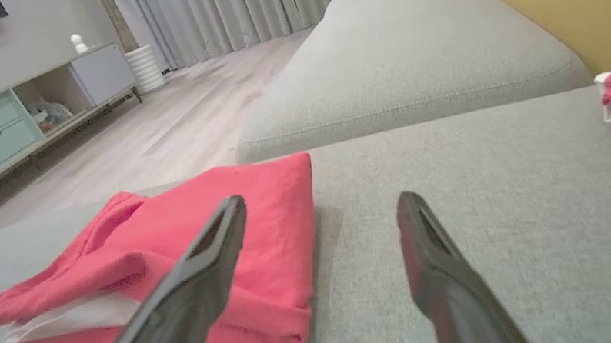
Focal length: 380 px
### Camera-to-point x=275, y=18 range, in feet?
Maybe 11.4ft.

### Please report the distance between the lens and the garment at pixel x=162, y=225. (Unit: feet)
I'd say 0.9ft.

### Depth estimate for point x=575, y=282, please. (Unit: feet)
0.6ft or so.

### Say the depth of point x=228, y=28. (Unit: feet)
I'd estimate 11.8ft.

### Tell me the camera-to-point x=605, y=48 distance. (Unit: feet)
I'd say 1.7ft.

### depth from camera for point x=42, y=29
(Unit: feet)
Looks like 8.7ft.

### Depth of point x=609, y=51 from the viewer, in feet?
Somewhere near 1.7ft.

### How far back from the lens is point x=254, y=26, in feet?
I'd say 11.6ft.

